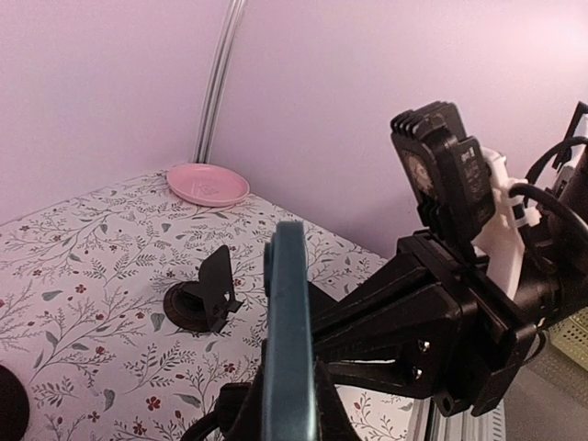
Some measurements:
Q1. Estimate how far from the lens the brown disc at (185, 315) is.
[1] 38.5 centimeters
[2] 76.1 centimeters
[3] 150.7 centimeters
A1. 1

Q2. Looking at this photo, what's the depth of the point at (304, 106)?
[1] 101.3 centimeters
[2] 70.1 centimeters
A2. 2

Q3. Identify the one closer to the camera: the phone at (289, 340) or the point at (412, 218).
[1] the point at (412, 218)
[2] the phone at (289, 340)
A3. 2

